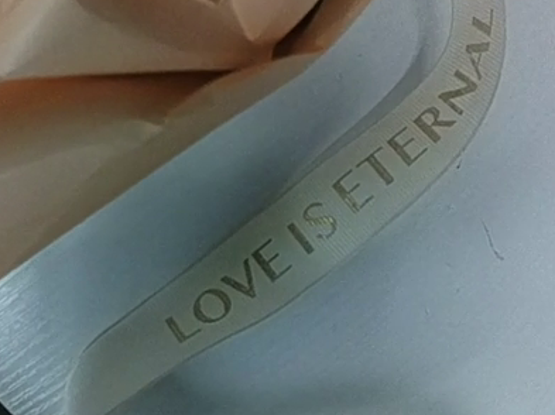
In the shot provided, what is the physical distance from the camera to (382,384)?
14.8 centimetres

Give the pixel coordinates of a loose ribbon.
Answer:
(324, 244)

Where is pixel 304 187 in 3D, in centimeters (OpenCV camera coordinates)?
(0.7, -0.5, 12.8)

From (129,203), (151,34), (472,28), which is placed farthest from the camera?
(472,28)

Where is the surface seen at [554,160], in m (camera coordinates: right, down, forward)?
(0.101, -0.016, 0.157)

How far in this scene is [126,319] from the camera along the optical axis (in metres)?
0.118

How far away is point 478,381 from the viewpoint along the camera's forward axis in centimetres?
16.2

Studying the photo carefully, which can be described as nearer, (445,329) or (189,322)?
(189,322)

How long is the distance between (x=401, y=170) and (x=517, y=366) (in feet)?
0.321

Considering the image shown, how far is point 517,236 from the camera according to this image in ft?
0.512

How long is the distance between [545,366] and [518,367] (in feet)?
0.060

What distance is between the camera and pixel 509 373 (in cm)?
16.8

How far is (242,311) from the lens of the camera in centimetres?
12.6

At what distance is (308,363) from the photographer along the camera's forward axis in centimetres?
13.7

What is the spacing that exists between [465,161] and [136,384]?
0.115 meters

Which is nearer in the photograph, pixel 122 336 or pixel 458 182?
pixel 122 336

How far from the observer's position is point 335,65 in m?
0.125

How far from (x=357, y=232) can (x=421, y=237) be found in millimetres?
22
